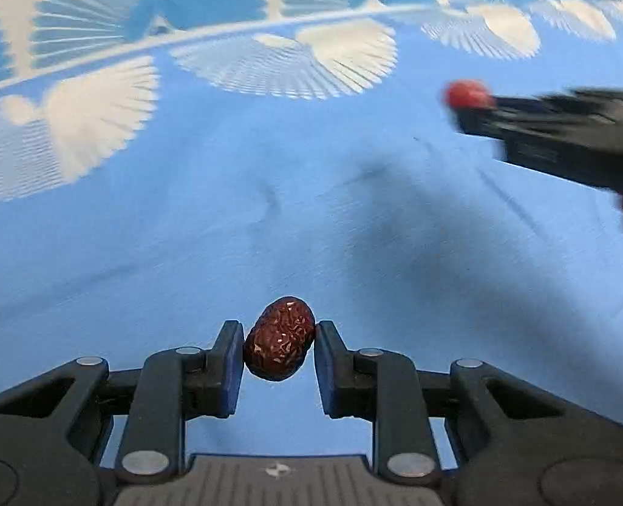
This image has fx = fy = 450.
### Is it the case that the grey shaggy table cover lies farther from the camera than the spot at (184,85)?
I don't see the grey shaggy table cover anywhere in the frame.

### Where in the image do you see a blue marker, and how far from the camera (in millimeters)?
No blue marker in view, so I can't say.

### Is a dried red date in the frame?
yes

